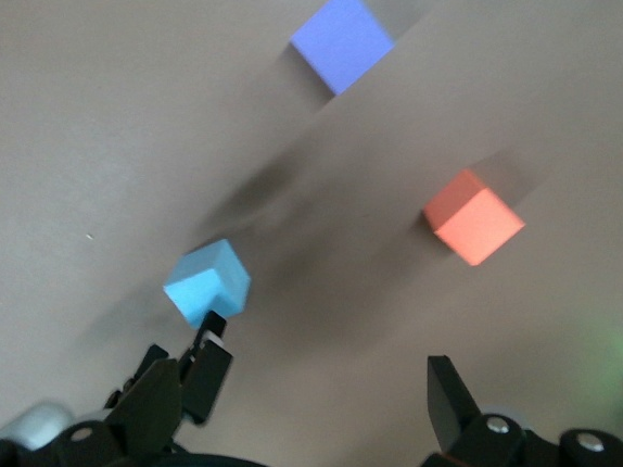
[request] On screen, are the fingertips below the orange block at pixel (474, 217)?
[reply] Yes
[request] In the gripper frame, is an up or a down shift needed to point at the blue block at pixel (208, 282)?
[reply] Down
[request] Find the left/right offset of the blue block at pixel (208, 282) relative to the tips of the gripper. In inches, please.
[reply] Left by 4.1 inches
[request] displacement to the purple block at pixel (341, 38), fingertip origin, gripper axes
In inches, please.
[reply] Right by 0.8 inches, then up by 6.8 inches, then forward by 7.3 inches
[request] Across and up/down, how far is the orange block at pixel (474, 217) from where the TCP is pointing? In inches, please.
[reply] Right by 5.9 inches, then up by 1.0 inches
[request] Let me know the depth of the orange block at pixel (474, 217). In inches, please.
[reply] Roughly 15.8 inches
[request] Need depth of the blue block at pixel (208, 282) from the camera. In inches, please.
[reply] Roughly 15.7 inches
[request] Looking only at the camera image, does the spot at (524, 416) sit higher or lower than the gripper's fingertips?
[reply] Lower
